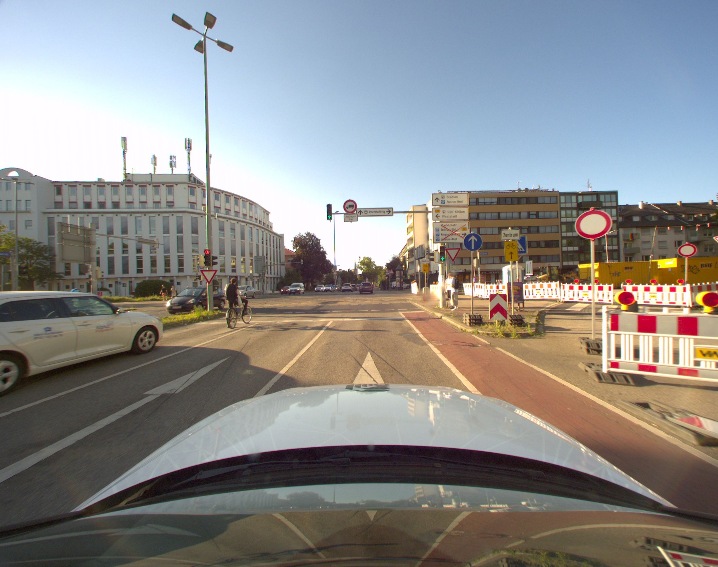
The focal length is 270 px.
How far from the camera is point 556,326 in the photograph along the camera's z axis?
330 inches

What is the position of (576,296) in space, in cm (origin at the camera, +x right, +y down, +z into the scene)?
(1415, 99, 1794)

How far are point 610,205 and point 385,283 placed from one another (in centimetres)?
4701

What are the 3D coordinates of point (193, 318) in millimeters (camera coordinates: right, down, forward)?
(-7330, 1551, 11567)

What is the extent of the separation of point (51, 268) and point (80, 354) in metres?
67.5

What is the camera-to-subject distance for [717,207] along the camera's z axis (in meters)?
48.9

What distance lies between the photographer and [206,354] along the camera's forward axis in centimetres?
602

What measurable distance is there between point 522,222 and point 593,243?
1399 centimetres

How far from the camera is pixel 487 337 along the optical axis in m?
7.16

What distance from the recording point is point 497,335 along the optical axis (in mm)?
7427

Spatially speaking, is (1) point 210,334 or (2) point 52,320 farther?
(1) point 210,334

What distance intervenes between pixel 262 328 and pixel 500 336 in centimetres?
757

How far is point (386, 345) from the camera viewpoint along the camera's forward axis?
6394 mm

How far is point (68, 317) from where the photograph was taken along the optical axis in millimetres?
4744

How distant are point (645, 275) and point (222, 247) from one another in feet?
208

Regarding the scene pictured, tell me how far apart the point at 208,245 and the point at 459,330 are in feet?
215

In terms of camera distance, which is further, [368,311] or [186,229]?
[186,229]

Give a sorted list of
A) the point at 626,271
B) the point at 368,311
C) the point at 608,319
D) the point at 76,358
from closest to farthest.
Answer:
the point at 608,319 < the point at 76,358 < the point at 368,311 < the point at 626,271

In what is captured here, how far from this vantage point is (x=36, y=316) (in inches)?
175

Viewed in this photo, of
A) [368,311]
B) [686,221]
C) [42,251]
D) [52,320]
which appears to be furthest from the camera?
[686,221]

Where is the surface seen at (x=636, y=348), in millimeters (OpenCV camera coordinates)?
(5789, 1392, 5715)

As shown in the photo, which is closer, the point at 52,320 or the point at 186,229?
the point at 52,320

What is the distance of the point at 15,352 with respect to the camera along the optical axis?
4083 mm
